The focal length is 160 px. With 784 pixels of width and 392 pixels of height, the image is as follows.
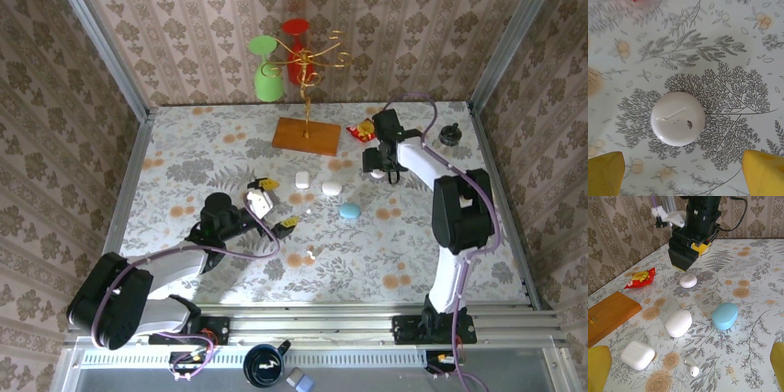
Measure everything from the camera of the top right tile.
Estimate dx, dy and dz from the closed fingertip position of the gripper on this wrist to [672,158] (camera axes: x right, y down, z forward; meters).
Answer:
(-0.012, 0.024, 0.065)

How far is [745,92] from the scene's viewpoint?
164mm

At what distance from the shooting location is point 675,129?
138 millimetres

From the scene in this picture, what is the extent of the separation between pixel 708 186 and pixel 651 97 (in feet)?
0.349

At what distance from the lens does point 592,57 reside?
0.153 metres

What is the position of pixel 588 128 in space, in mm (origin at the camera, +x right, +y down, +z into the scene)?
(-96, 30, 152)

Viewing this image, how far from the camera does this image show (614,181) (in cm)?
8.0

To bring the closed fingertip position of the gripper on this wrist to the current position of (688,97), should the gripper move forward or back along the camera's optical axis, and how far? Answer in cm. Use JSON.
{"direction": "forward", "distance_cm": 4.9}

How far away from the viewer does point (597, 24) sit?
0.153 m

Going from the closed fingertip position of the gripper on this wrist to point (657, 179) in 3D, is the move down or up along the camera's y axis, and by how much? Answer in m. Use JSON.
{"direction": "down", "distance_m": 0.046}

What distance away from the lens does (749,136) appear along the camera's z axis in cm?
16.4

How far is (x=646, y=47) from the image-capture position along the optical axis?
15.7 centimetres

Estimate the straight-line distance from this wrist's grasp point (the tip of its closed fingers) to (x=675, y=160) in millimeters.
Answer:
71

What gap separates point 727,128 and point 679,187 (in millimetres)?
77

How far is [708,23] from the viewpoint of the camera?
162 millimetres

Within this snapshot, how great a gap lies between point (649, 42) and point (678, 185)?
0.146m

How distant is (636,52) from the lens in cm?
15.6

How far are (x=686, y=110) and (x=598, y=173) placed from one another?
0.084 metres

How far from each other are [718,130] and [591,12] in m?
0.173

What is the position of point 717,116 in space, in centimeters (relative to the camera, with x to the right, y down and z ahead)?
(3.2, 1.8, 16.2)

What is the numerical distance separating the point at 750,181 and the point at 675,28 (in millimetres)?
143

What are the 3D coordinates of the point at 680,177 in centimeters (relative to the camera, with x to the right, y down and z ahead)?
(-0.6, 7.9, 15.9)
